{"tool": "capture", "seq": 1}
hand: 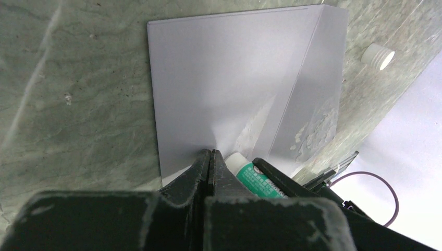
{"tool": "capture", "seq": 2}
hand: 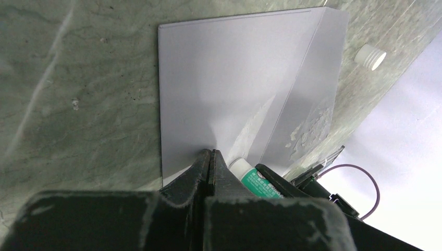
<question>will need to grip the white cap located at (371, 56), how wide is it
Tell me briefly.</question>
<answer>Best guess: 26 millimetres.</answer>
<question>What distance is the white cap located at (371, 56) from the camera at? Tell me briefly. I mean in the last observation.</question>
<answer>Maybe 221 millimetres.</answer>
